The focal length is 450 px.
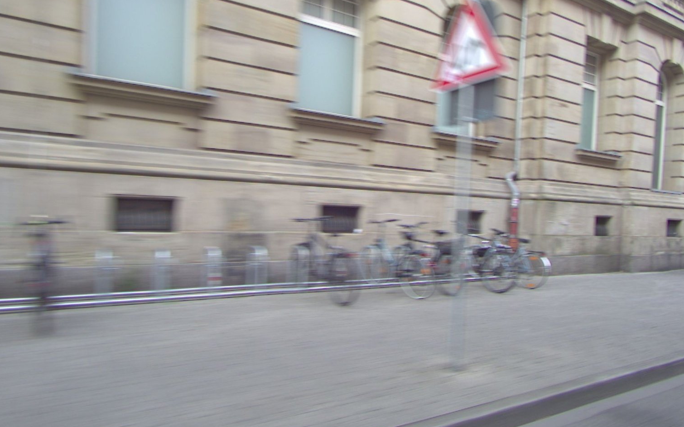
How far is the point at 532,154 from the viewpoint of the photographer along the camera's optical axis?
10.8 meters

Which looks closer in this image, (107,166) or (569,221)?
(107,166)

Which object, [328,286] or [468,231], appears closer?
[328,286]

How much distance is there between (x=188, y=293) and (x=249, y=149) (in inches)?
99.7

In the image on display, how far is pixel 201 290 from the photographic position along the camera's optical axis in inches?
255

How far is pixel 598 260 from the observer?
38.0ft

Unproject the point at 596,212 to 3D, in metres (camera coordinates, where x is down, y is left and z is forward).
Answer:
(-0.01, -6.35, 11.51)

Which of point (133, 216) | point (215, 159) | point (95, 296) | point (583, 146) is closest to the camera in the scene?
point (95, 296)

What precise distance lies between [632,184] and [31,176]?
1381 centimetres

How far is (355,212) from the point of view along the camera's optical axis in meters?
8.38

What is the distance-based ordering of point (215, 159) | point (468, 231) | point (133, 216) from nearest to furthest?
1. point (133, 216)
2. point (215, 159)
3. point (468, 231)

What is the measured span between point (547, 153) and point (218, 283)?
26.9 feet

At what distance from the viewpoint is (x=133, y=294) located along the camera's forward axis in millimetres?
6054

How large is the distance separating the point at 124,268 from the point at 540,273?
7.07 m

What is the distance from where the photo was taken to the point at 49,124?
582 cm

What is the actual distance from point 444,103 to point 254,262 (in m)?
4.11

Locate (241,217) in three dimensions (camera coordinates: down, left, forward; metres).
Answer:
(0.07, 1.62, 7.08)

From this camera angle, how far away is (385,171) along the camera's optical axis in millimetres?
8887

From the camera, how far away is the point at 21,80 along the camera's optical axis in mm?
5612

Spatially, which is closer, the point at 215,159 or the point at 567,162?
the point at 215,159

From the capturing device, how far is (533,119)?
10747 millimetres

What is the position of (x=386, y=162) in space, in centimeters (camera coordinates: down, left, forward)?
(-98, -88, 899)

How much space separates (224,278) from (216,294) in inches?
28.5
